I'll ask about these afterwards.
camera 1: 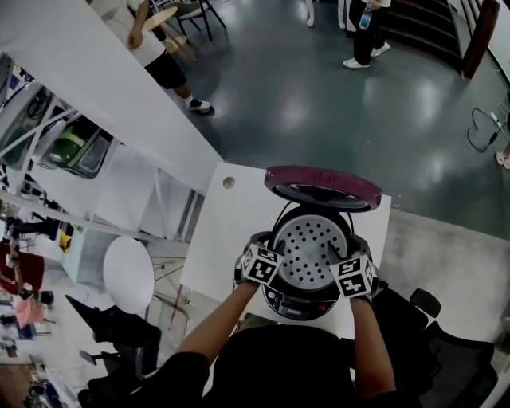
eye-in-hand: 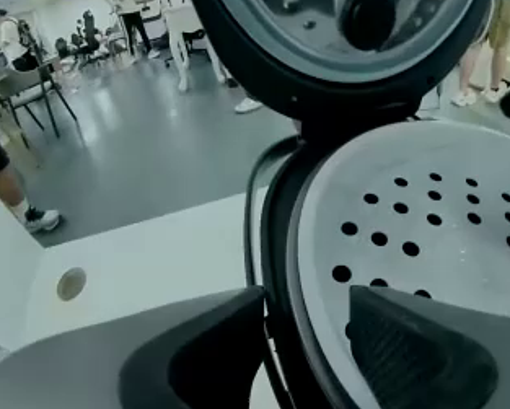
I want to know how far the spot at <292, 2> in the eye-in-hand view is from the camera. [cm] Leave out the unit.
11.5
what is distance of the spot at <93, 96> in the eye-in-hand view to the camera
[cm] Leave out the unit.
263.7
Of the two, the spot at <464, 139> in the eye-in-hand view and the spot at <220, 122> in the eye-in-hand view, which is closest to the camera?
spot at <464, 139> in the eye-in-hand view
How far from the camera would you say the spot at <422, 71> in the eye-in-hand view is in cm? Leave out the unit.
15.8
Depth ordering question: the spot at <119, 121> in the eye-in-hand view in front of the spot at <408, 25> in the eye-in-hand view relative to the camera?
No
